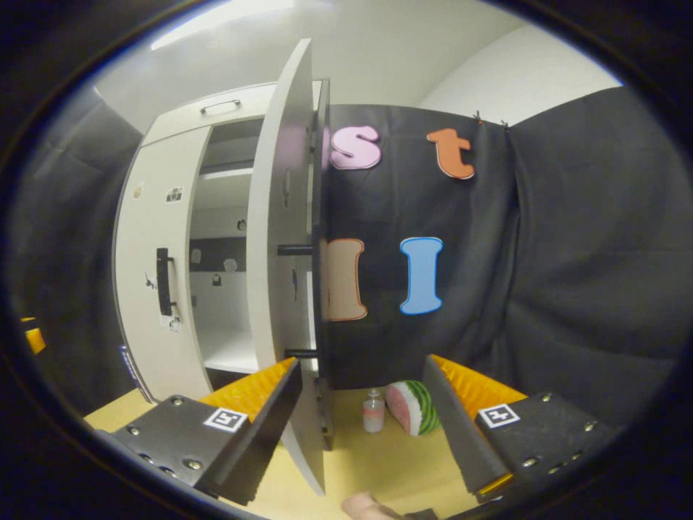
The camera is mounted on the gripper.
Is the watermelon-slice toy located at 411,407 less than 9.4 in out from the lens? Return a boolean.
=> False
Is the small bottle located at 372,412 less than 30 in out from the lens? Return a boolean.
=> True
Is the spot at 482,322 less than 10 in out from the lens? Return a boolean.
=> False
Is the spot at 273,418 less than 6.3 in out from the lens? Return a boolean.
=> True
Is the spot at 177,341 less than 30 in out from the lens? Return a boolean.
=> True
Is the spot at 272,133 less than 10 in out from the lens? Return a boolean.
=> True
